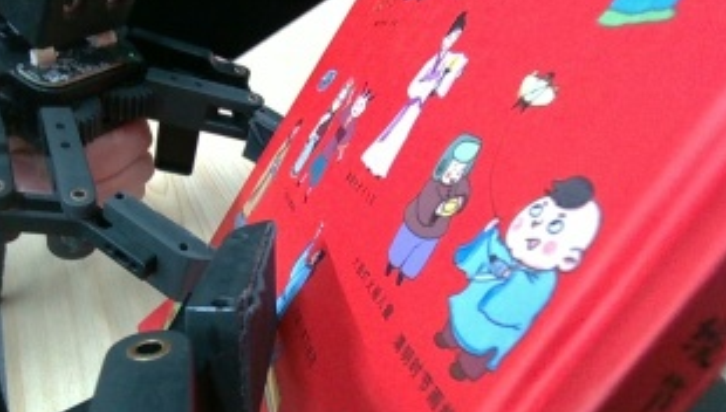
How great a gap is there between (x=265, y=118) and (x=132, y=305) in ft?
0.456

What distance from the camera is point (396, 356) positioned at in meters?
0.069

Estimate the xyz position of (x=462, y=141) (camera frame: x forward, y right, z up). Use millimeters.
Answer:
(82, 16, 10)

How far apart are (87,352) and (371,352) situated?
24.6 cm

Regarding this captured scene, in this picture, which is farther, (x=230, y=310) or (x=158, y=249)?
(x=158, y=249)

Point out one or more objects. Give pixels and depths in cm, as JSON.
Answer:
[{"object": "top book", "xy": [539, 183], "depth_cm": 6.3}]

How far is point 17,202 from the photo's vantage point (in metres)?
0.149

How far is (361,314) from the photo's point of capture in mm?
81

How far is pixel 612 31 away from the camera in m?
0.067

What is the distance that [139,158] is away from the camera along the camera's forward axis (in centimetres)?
21.9

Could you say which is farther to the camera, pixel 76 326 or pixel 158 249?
pixel 76 326

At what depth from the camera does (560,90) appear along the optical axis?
69mm

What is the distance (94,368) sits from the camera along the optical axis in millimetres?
252

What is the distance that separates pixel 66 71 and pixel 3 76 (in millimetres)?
22

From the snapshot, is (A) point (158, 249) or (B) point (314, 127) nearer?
(A) point (158, 249)

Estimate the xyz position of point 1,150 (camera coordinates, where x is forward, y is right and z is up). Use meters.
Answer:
(0.154, -0.115, 0.018)

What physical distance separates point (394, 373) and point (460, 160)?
3.4 cm

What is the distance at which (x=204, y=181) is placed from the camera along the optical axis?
32.4 cm
